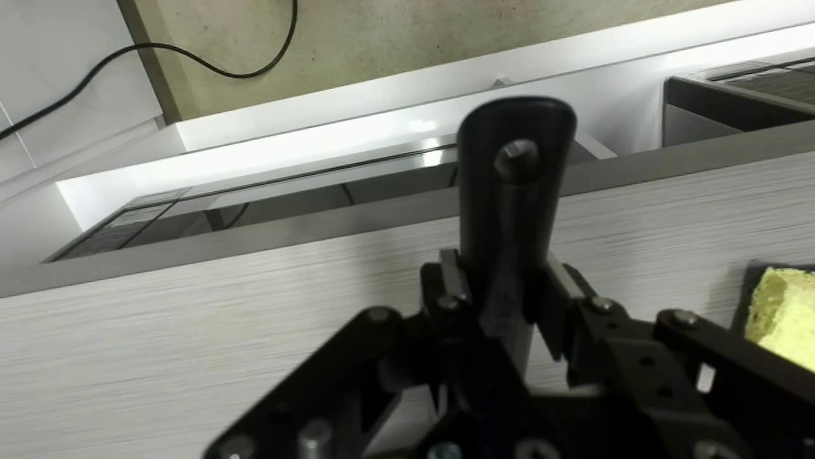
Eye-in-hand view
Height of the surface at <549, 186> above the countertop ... 8.1 centimetres.
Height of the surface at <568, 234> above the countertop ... 0.0 centimetres.
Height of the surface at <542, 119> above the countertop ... 8.4 centimetres.
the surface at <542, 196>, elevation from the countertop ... 8.1 centimetres.
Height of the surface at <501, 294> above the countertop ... 7.9 centimetres.
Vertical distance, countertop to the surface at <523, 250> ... 7.9 centimetres.
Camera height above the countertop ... 20.3 centimetres.
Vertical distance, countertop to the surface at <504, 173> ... 8.4 centimetres.
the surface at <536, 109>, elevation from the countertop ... 8.4 centimetres.
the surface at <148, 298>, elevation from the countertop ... 0.0 centimetres.
